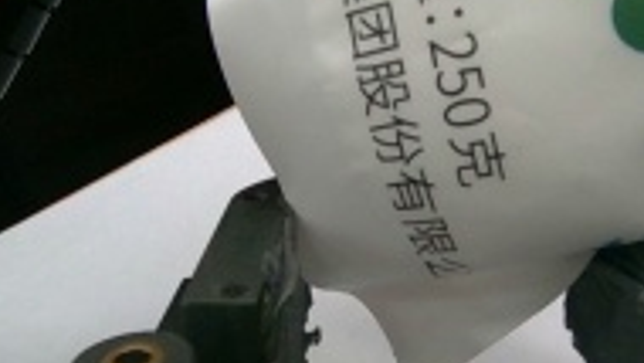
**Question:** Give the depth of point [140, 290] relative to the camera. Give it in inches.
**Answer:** 12.6 inches

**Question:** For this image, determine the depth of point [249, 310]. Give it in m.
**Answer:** 0.077 meters

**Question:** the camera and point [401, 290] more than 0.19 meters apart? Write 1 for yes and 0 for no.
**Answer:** 0

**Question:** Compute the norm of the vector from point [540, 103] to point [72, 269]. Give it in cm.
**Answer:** 31.1 centimeters

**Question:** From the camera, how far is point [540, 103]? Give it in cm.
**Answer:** 7.9 centimeters

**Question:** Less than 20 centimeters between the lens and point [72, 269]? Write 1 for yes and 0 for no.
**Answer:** 0

